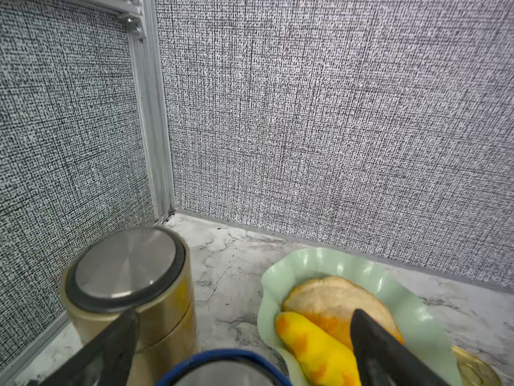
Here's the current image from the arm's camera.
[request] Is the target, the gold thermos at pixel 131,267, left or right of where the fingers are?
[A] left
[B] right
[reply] [A] left
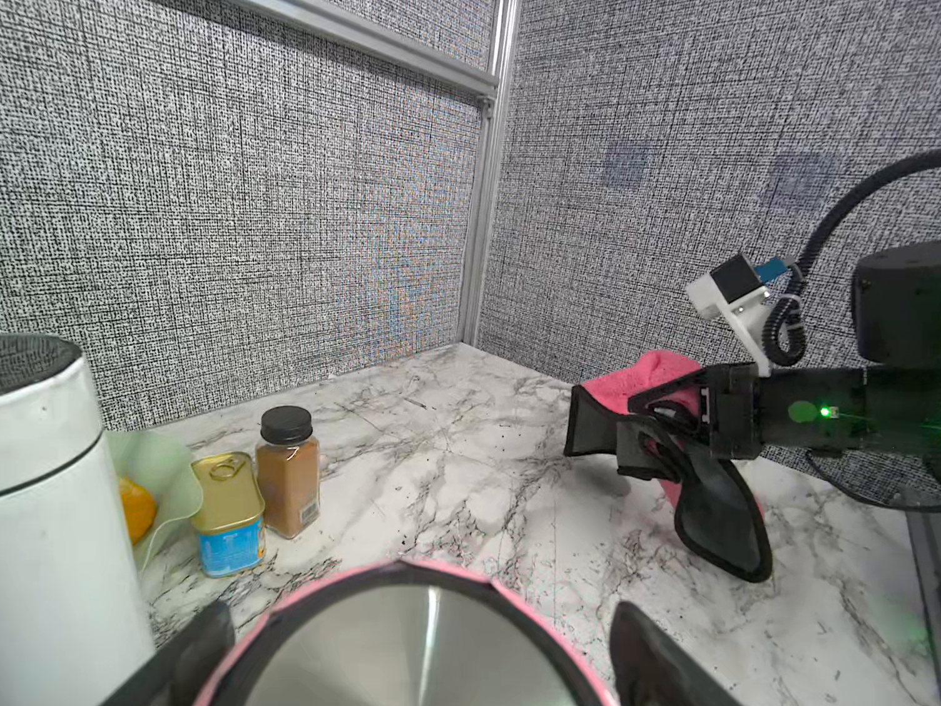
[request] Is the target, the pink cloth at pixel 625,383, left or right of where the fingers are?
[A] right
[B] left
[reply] [A] right
